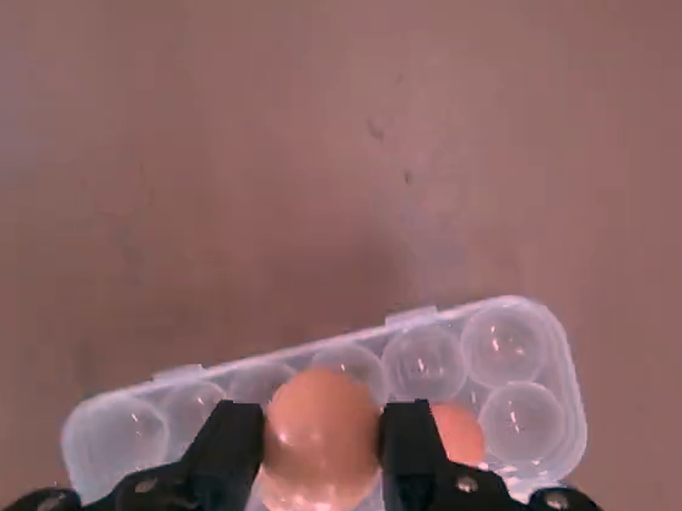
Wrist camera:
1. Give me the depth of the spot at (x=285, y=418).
129 mm
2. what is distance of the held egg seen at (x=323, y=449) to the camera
124 mm
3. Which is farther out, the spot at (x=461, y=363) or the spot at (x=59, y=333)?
the spot at (x=59, y=333)
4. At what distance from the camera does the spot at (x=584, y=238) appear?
292 mm
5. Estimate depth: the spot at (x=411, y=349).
285 mm
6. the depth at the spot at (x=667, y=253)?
287 mm
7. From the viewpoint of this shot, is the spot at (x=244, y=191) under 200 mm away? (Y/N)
N
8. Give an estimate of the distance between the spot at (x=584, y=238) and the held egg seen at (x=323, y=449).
238 mm
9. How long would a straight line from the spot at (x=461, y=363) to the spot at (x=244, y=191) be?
174 mm
